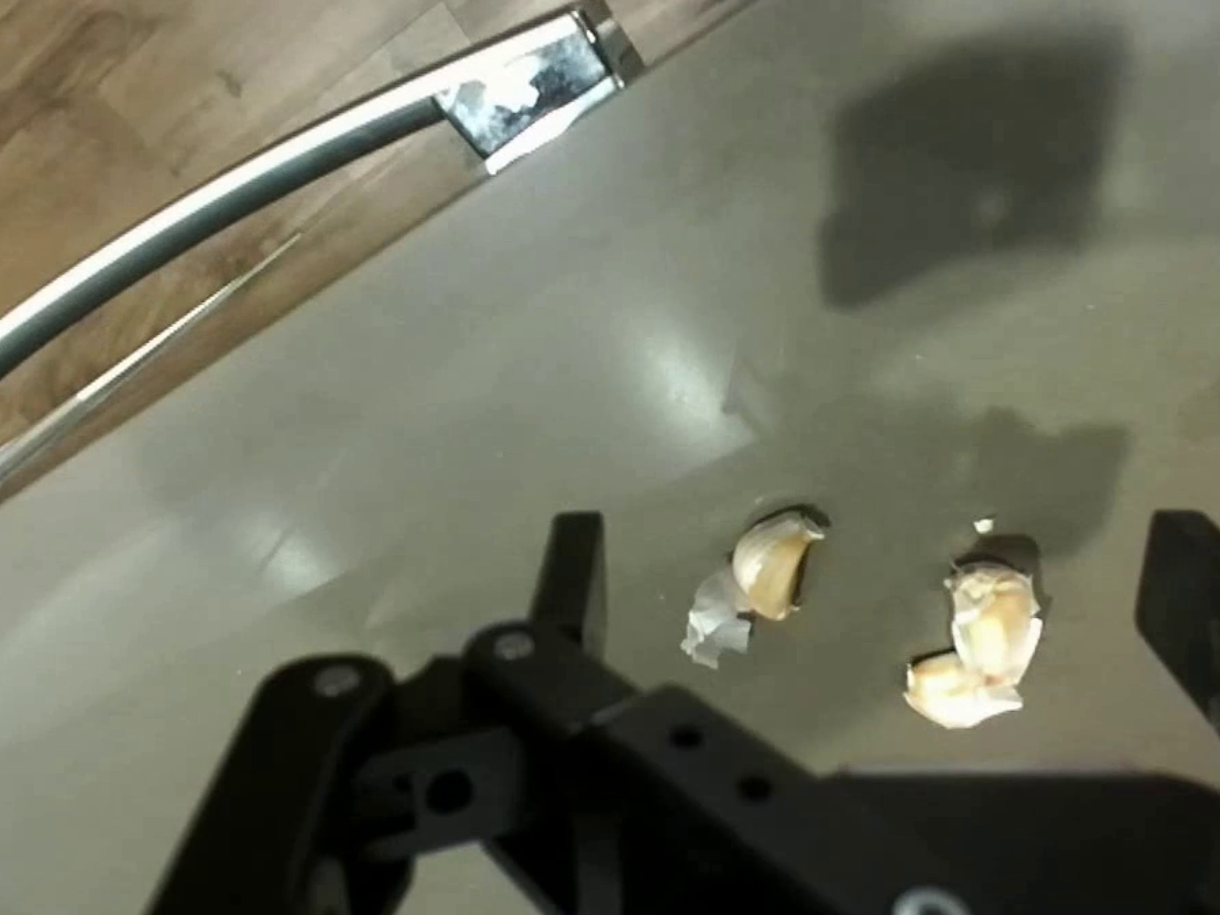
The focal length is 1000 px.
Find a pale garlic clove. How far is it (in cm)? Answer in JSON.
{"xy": [775, 543], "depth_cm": 25.9}
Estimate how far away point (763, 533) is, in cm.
26.1
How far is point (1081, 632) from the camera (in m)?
0.274
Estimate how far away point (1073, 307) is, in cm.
22.5
